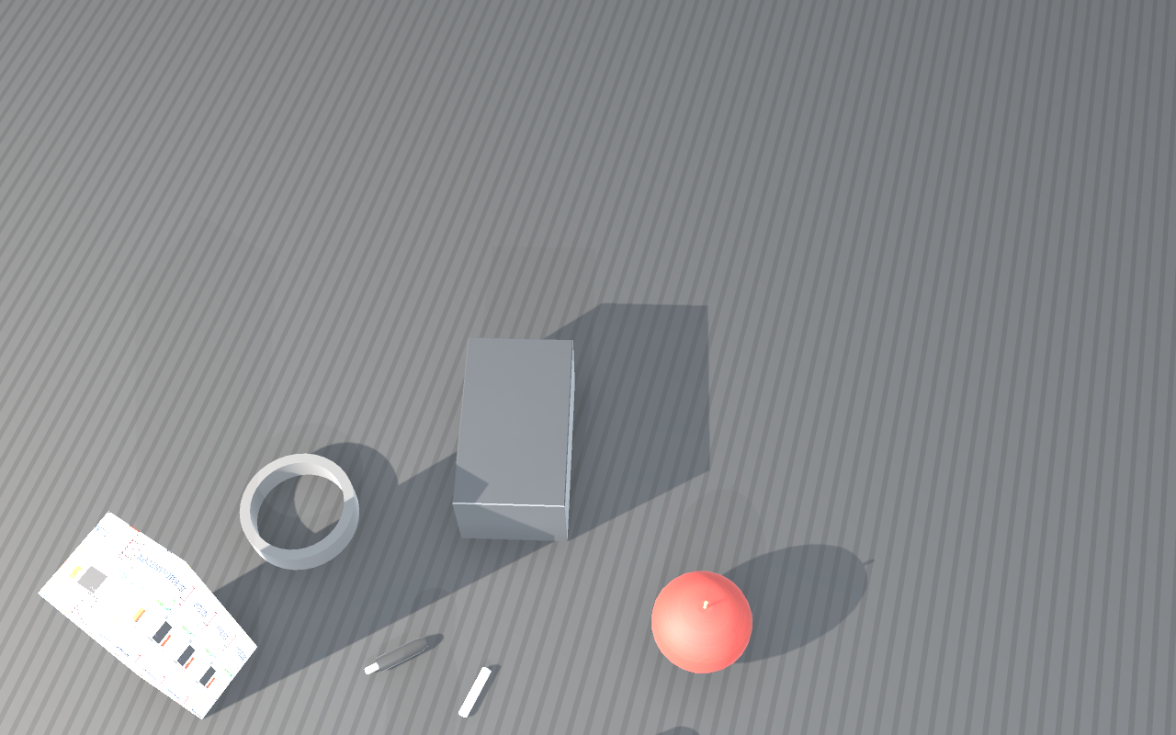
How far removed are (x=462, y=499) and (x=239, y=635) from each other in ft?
0.639

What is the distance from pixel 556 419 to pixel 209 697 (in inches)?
13.30

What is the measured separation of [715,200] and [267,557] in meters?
0.522

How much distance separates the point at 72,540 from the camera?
1.023m

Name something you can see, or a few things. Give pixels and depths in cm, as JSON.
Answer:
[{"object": "plug", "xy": [398, 655], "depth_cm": 96.2}]

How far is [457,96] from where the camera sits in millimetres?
1248

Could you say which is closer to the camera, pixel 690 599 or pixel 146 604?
pixel 146 604

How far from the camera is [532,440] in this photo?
38.59 inches

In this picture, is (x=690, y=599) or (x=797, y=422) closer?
(x=690, y=599)

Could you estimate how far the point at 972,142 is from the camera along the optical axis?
1212 millimetres

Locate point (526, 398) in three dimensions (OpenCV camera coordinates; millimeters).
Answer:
(-49, 25, 998)

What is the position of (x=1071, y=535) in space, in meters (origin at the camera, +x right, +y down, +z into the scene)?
(0.394, 0.137, 1.016)

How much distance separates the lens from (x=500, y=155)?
121.1 cm

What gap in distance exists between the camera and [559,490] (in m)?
0.960

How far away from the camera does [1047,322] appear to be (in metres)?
1.113

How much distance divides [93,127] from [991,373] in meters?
0.889

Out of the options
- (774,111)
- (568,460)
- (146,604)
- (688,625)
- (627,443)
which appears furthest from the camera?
(774,111)

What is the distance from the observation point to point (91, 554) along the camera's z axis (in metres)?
0.811
